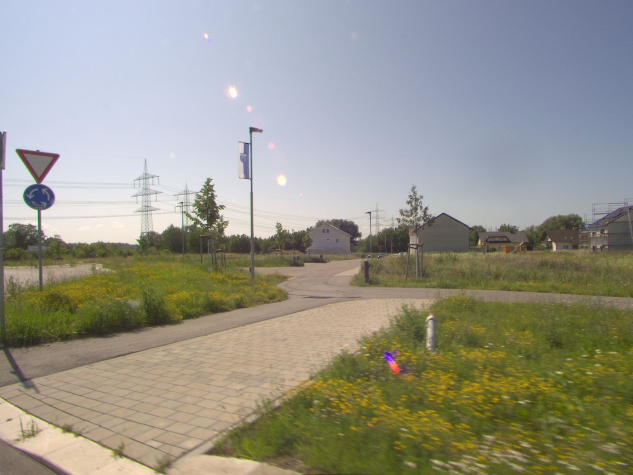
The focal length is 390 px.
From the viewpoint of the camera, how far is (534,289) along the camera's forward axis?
45.4 ft

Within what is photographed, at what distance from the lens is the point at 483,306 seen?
359 inches

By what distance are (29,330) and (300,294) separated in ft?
30.3

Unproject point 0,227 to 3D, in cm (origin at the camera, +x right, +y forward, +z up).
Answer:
(-484, 614, 14)

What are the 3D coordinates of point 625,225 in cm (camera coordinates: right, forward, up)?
(5606, 6846, 213)

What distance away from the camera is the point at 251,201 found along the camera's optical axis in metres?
16.7

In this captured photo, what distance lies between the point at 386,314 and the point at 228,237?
76.8 ft

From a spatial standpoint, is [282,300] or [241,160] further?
[241,160]

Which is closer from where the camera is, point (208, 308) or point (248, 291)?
point (208, 308)

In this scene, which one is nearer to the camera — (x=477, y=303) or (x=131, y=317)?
(x=131, y=317)

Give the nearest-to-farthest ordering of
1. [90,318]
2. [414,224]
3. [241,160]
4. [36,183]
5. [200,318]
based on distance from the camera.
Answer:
[90,318] → [200,318] → [36,183] → [241,160] → [414,224]

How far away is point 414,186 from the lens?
18.2m

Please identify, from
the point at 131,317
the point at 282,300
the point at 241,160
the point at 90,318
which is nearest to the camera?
the point at 90,318

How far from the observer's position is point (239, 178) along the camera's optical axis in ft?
53.7

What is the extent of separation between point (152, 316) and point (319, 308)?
4.05m

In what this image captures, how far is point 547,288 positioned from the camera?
13.9 meters

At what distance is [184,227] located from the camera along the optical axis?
44217 millimetres

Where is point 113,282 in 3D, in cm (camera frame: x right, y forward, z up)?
(-595, 1161, -127)

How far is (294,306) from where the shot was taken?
10737 mm

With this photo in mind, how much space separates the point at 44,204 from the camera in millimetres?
9617

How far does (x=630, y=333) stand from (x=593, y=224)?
8095 cm

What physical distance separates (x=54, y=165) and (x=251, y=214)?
25.6 feet

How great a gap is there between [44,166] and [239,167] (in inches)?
302
